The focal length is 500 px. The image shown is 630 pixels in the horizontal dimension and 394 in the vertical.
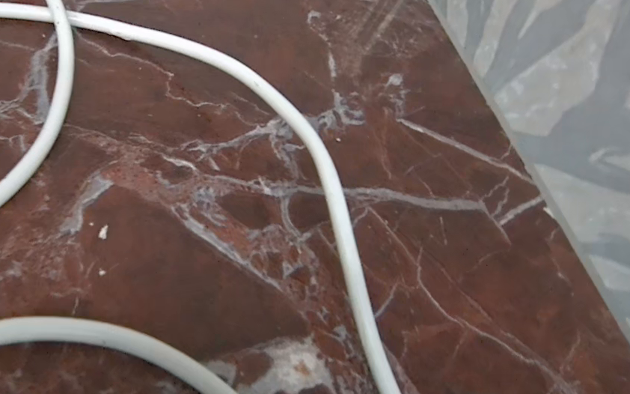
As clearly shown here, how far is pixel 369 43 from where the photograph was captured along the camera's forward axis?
33.9 centimetres

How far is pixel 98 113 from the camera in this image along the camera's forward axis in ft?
0.699

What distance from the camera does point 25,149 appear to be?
18.7 cm

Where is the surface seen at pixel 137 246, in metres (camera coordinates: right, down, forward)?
(-0.071, 0.019, 0.192)

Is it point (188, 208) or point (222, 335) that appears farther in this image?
point (188, 208)

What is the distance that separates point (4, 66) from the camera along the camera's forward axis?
0.200m

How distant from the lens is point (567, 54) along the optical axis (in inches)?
15.75

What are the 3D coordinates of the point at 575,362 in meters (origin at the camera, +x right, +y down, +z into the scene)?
(0.108, 0.065, 0.270)

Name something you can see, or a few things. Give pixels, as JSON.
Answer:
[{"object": "white cord", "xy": [24, 167]}]

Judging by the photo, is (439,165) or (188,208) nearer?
(188,208)

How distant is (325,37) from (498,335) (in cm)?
17.6

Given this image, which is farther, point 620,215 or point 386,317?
point 620,215

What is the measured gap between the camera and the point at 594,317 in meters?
0.293

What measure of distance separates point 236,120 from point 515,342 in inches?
6.07

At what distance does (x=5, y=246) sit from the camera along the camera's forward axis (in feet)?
0.547

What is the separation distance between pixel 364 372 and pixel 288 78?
14.6 cm

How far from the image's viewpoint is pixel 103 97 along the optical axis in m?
0.219

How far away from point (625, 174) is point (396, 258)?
0.643 feet
